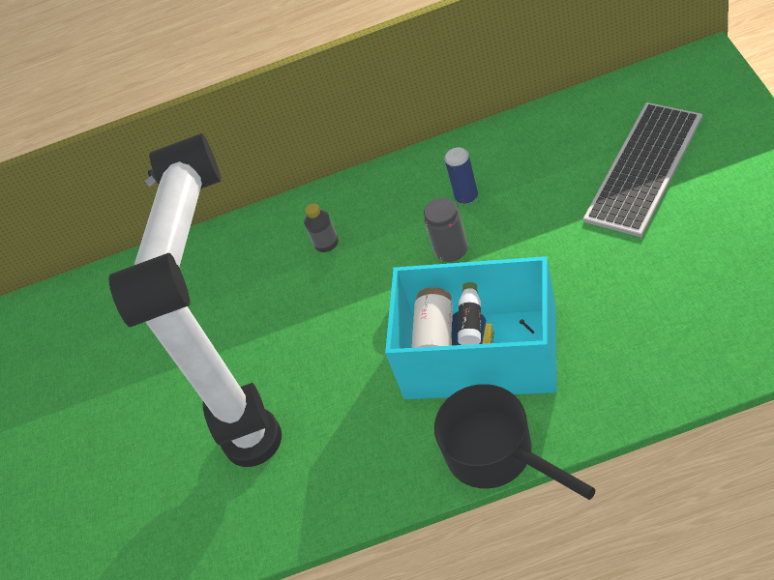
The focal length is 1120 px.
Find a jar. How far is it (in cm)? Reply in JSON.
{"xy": [445, 229], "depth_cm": 229.9}
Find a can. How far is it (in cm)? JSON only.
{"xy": [461, 175], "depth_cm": 239.9}
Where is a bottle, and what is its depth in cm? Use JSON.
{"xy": [469, 315], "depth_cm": 211.8}
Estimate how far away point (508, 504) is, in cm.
279.6
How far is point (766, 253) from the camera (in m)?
2.227
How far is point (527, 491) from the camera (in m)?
2.805
